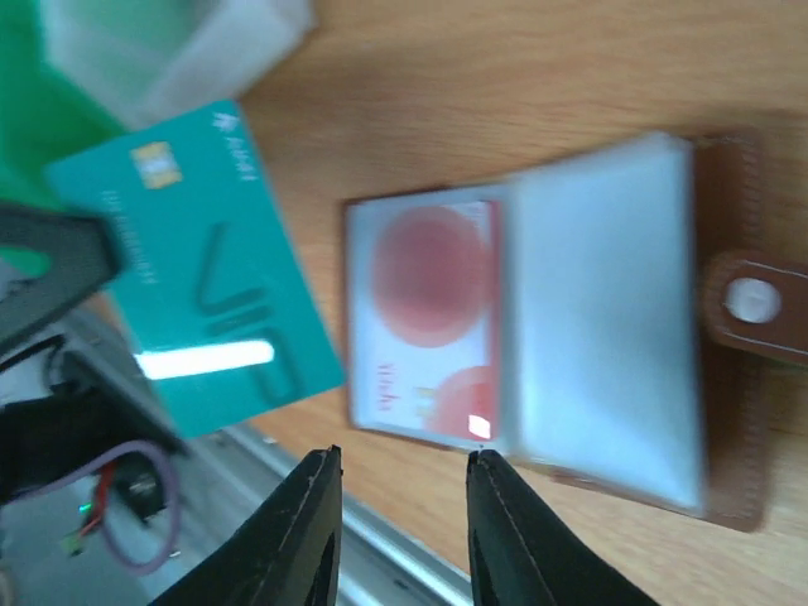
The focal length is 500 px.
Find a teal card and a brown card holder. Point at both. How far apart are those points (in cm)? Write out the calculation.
Teal card: at (211, 296), depth ≈ 13.4 cm
Brown card holder: at (727, 157), depth ≈ 13.4 cm
Gap in the image plane ≈ 14.5 cm
Depth gap = 13.4 − 13.4 = 0.0 cm
Distance = √(gap in the image plane² + depth gap²) = √(14.5² + 0.0²) = 14.5 cm
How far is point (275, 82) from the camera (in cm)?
25.8
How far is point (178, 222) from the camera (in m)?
0.13
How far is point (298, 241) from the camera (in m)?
0.25
